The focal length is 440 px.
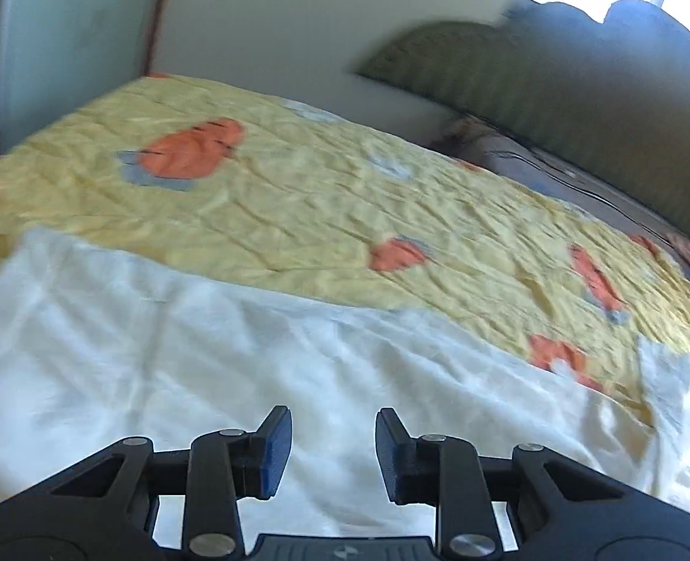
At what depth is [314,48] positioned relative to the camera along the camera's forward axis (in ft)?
4.43

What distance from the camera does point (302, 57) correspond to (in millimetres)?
1369

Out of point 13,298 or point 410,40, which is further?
point 410,40

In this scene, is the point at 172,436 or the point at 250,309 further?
the point at 250,309

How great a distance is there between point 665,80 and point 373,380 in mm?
1784

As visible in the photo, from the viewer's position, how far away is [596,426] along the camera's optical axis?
314 millimetres

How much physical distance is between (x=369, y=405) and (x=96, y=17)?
1.21 meters

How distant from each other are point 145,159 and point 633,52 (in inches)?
65.45

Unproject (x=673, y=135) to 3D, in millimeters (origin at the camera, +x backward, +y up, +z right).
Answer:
(-1378, 621, 1335)

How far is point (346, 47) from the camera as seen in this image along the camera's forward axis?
134.4 cm

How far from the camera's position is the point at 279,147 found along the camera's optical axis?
56.5 cm

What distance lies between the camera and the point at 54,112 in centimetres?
88.3

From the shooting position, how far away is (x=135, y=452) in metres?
0.09

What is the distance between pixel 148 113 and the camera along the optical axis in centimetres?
52.6

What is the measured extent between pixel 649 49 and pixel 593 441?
1.64m

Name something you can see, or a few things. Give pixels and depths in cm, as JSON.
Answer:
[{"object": "dark green headboard", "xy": [617, 110], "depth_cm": 135.9}, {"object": "yellow quilt", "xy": [290, 200], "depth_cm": 46.7}, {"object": "white pants", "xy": [160, 342], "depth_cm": 24.0}]

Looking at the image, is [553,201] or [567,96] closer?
[553,201]

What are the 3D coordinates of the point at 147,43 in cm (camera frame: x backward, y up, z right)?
(-127.3, 83.8, -68.0)
